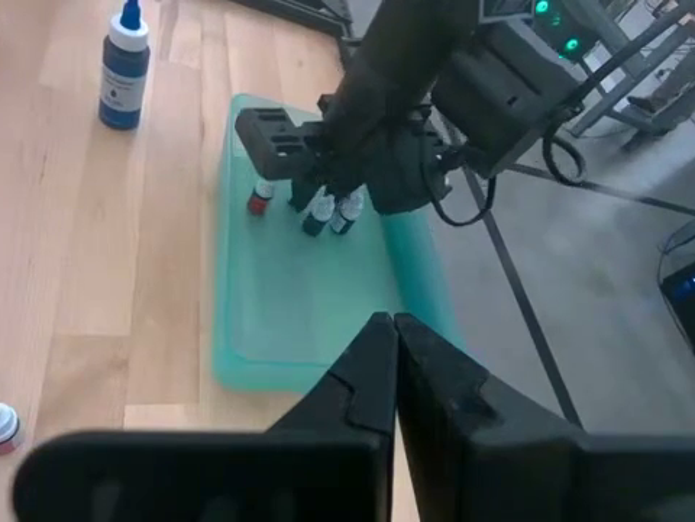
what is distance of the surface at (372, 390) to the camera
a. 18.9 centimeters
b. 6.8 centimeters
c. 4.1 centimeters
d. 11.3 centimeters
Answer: b.
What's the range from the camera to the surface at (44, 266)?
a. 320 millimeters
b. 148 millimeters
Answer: a.
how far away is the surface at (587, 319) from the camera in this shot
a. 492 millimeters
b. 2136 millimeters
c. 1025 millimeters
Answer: b.
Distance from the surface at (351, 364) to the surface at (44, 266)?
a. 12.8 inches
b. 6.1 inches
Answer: a.
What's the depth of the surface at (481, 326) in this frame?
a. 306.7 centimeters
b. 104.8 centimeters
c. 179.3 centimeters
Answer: c.
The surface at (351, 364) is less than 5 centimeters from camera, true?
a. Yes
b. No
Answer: b.
